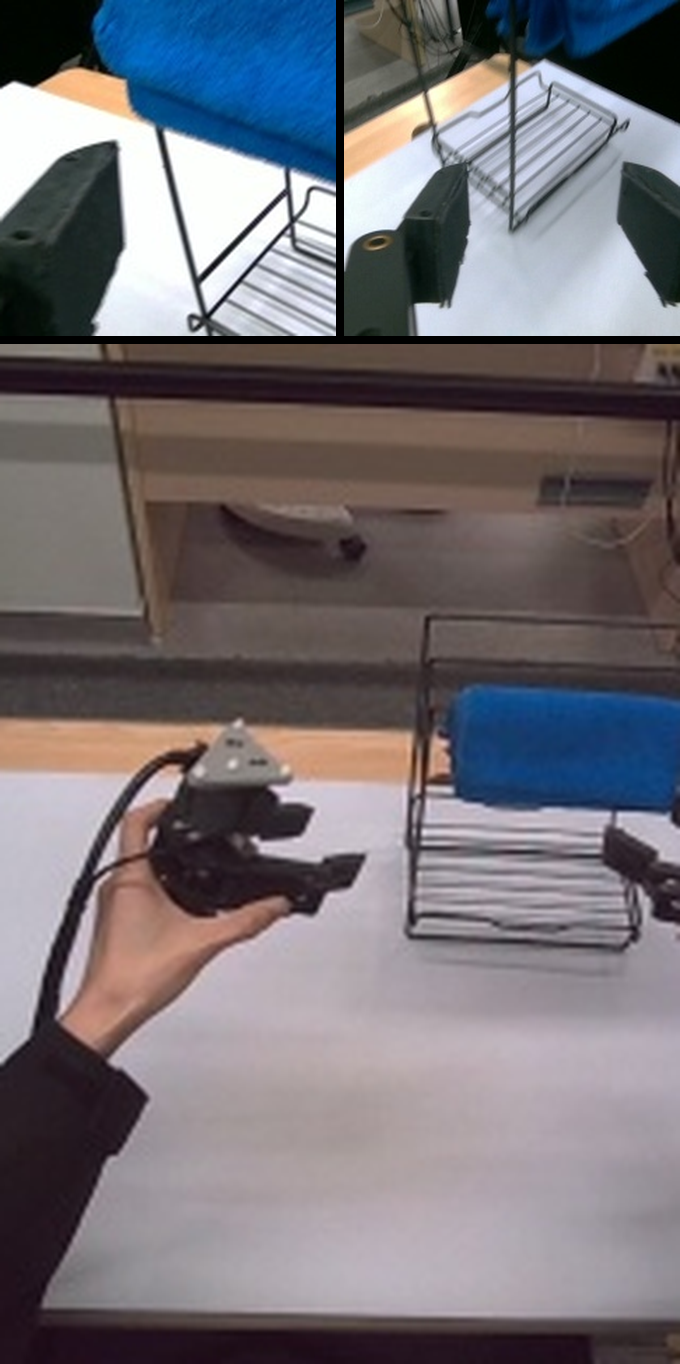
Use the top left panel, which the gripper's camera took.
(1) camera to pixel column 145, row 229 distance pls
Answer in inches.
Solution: Maybe 18.5 in.
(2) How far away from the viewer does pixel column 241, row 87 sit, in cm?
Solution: The camera is 15.9 cm from pixel column 241, row 87.
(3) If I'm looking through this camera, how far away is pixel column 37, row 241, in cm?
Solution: Maybe 6.9 cm.
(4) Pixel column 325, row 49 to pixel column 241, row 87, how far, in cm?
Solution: Somewhere around 2.9 cm.
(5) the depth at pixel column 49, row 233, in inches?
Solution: 2.8 in, roughly.
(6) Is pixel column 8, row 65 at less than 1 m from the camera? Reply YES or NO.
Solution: NO
